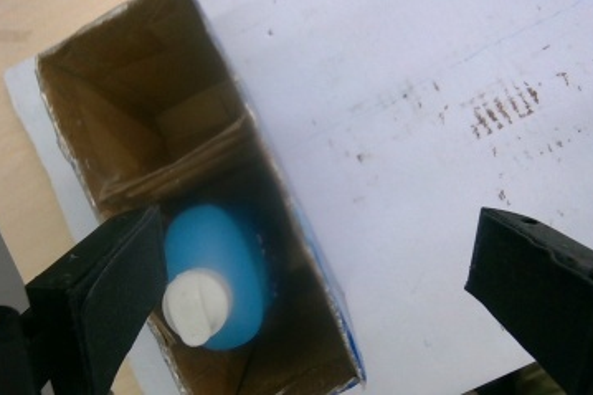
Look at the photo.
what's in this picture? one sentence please a gripper's two black fingers are over a divided cardboard box with a blue bottle in one compartment, next to a scuffed white surface.
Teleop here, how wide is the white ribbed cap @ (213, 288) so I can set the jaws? ~1.2 in
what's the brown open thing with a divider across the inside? it's a cardboard box split into compartments.
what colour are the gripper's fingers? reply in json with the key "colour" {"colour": "black"}
